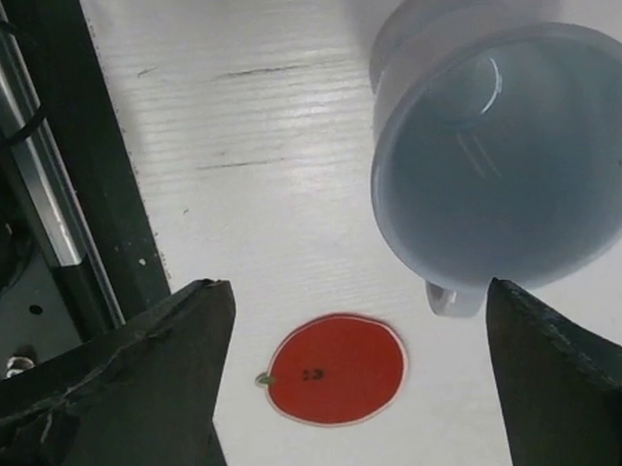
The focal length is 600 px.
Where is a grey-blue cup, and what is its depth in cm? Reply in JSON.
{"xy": [513, 138], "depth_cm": 22.7}
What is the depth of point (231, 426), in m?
0.357
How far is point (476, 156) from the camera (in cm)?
23.3
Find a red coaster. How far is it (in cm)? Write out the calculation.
Location: (338, 368)
Endpoints: (271, 403), (399, 339)
Size in the image = √((399 - 271)² + (403 - 339)²) = 143 px
True size ≈ 8.5 cm
Distance from the camera = focal length · true size / size in the image = 600 · 8.5 / 143 = 35.7 cm
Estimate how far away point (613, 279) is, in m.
0.328
